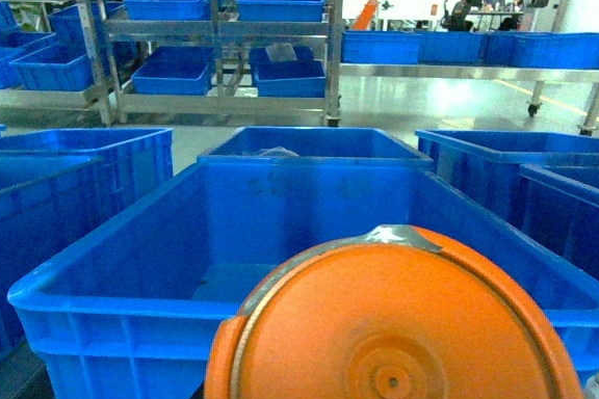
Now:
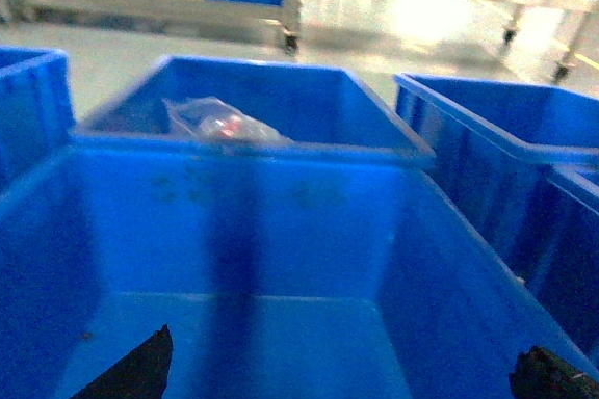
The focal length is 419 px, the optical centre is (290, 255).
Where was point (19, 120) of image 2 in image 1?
[145, 169]
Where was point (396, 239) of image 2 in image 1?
[410, 216]
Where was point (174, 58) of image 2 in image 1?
[247, 128]
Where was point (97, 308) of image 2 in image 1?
[208, 269]
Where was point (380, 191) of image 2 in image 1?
[396, 183]
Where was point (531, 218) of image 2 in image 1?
[514, 204]
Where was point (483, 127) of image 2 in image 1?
[474, 148]
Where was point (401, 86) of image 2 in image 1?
[421, 137]
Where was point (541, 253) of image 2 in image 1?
[522, 227]
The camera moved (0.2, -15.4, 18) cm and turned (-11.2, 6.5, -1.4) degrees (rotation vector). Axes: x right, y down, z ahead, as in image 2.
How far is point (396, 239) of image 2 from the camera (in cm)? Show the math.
Match in image 1: (410, 216)
Lens distortion: small
Without the rotation = (410, 216) rotated by (11.2, -6.5, 1.4) degrees = (365, 135)
Disparity in y = 135 − 239 = -104 px
Pixels from centre = 135 − 255 = -120 px
Depth = (focal length × move down − pixels from centre × move ahead) / disparity = (419 × (-15.4) − (-120) × 18) / (-104) = (-6452.6 − (-2160)) / (-104) = -4292.6 / (-104) = 41.3 cm
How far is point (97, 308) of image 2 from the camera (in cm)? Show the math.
Match in image 1: (208, 269)
Lens distortion: small
Without the rotation = (208, 269) rotated by (11.2, -6.5, 1.4) degrees = (156, 183)
Disparity in y = 183 − 308 = -125 px
Pixels from centre = 183 − 255 = -72 px
Depth = (focal length × move down − pixels from centre × move ahead) / disparity = (419 × (-15.4) − (-72) × 18) / (-125) = (-6452.6 − (-1296)) / (-125) = -5156.6 / (-125) = 41.3 cm
